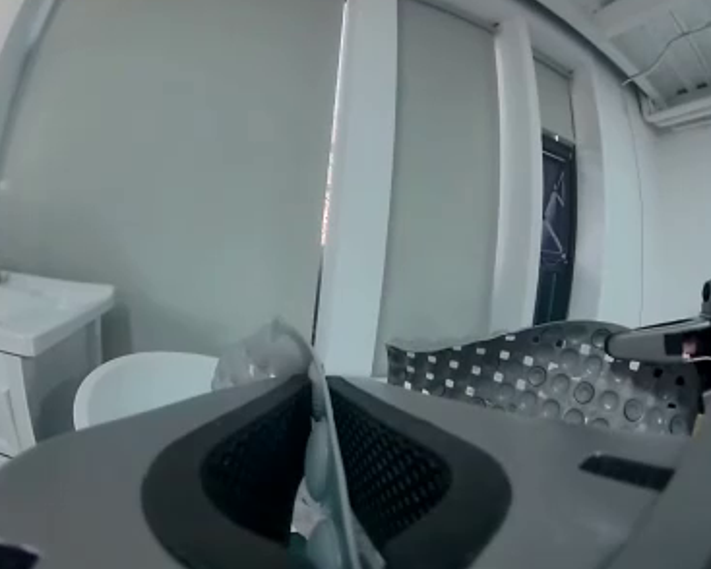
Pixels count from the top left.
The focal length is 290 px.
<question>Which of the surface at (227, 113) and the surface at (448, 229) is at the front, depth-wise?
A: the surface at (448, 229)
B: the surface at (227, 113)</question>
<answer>B</answer>
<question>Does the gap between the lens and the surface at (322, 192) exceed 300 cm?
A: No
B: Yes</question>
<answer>A</answer>
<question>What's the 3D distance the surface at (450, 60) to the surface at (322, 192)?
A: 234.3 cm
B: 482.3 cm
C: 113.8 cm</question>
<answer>C</answer>
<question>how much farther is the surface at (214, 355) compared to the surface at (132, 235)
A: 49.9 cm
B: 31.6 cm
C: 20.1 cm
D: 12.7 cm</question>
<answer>C</answer>
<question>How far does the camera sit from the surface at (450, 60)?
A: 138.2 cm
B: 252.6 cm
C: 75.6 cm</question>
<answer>A</answer>
